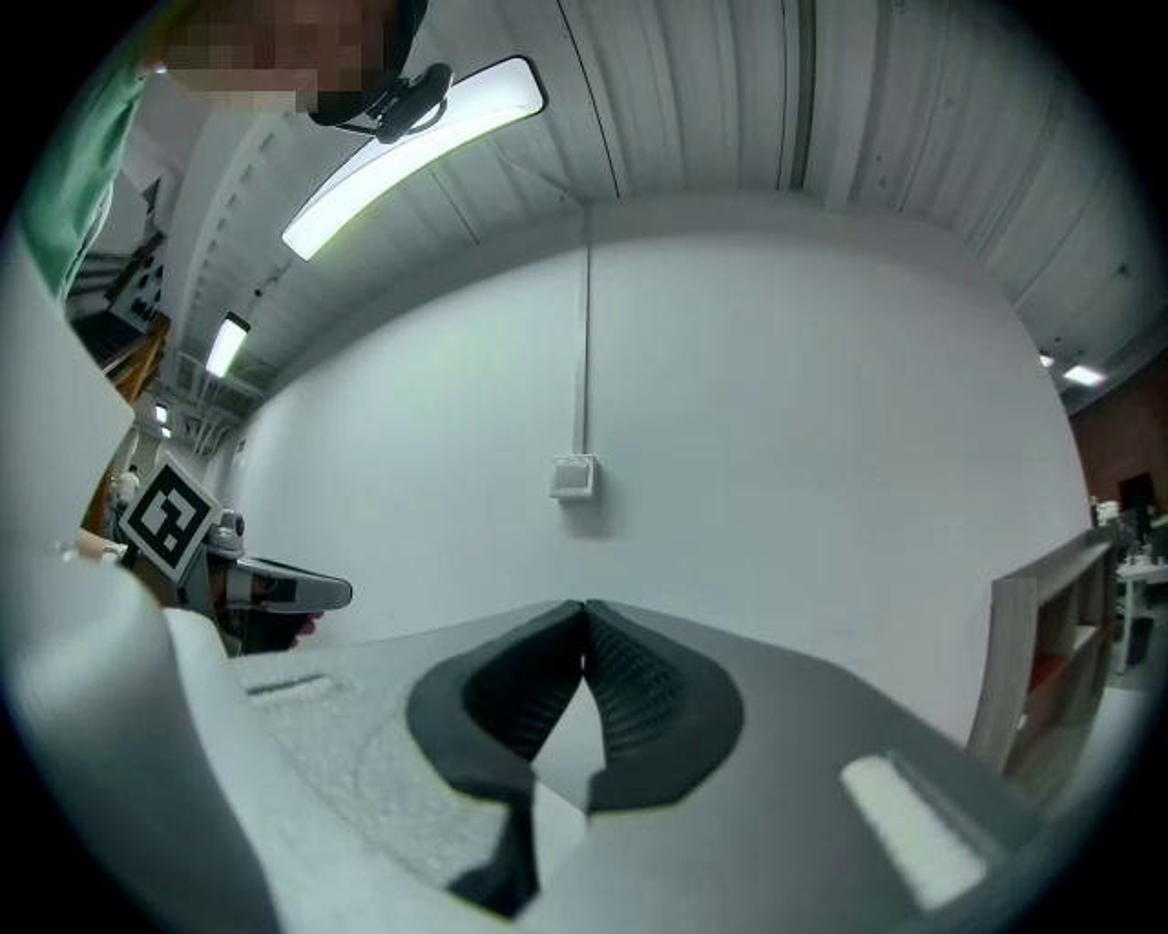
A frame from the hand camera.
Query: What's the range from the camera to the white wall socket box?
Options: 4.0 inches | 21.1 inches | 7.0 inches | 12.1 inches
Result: 21.1 inches
